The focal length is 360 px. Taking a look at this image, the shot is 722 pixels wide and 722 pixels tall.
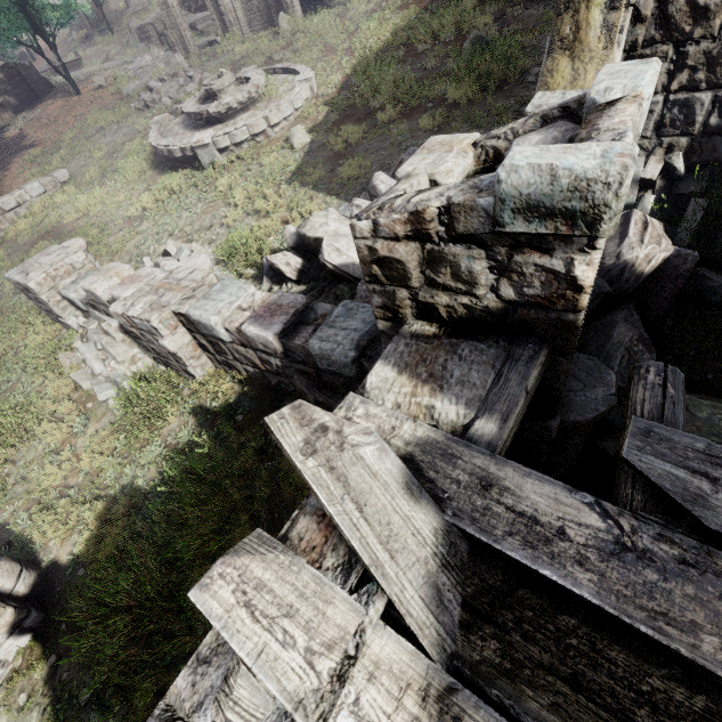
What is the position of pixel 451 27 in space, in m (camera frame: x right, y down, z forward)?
(2.76, -10.19, 11.16)

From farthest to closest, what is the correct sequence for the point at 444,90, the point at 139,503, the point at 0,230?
the point at 0,230
the point at 444,90
the point at 139,503

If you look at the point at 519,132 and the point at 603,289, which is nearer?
the point at 519,132

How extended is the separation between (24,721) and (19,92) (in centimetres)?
3621

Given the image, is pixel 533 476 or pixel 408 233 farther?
pixel 408 233

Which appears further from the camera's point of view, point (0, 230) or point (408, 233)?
point (0, 230)

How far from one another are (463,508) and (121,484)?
6312mm

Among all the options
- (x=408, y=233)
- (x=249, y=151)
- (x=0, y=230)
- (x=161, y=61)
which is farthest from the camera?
(x=161, y=61)

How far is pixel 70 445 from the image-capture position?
266 inches

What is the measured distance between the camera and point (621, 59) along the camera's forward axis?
435 centimetres

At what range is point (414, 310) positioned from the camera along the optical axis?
7.94 feet

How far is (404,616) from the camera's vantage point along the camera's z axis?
1261mm

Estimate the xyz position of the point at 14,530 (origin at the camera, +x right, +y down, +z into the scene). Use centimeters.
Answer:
(-575, 282, 605)

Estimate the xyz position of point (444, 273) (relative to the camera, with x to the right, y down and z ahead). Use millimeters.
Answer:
(473, -499, 2076)

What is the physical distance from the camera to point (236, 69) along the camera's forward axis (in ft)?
57.4

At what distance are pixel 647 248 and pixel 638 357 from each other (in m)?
1.29

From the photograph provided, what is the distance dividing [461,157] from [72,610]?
7.10 metres

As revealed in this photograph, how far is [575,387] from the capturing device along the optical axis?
10.0 feet

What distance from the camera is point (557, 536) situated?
4.41 ft

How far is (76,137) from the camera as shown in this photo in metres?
18.3

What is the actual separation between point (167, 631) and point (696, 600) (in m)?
5.15

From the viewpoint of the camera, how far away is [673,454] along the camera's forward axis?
4.69ft

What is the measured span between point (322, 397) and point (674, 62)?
18.6ft
